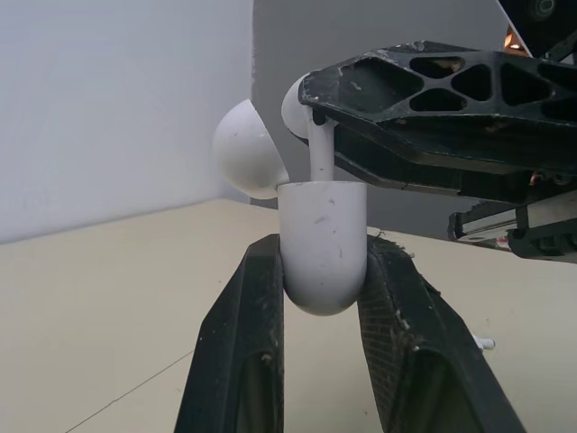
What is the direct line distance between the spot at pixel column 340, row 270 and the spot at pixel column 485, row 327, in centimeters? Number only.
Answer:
28.8
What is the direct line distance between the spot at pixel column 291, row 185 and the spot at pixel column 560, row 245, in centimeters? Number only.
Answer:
7.5
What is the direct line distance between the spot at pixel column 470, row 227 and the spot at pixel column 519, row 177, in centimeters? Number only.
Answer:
2.9
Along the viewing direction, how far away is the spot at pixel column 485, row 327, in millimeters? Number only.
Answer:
304
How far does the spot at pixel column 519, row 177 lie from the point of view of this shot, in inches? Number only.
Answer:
3.9
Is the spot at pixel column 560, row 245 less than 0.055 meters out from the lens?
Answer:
nope
